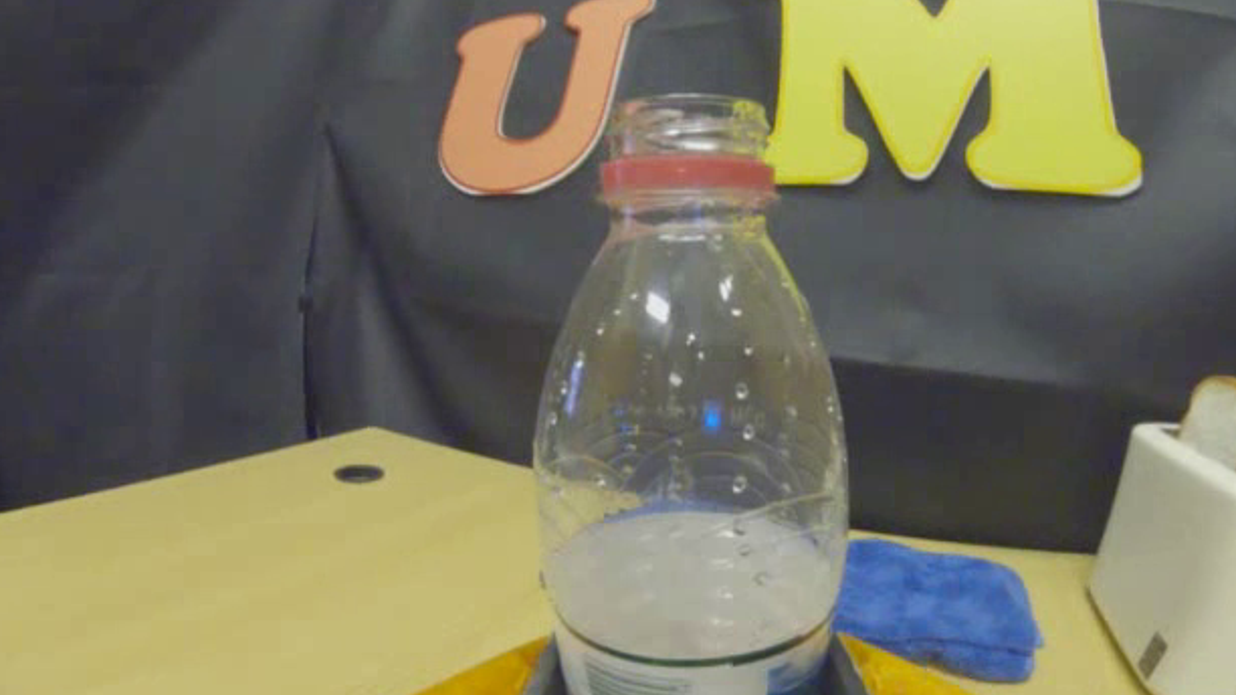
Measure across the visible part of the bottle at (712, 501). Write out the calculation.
True span ~ 5.0 cm
Endpoints: (539, 515), (845, 492)
Span in the image = sqrt((845 - 539)**2 + (515 - 492)**2) = 307 px
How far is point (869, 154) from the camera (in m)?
0.535
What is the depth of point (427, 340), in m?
0.810
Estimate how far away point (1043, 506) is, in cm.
49.6
